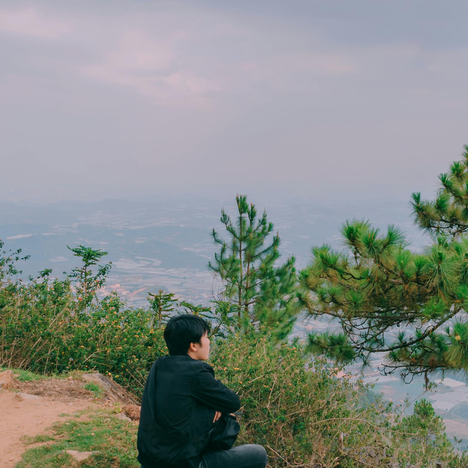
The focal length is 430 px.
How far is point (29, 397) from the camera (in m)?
4.82
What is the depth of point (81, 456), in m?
3.44
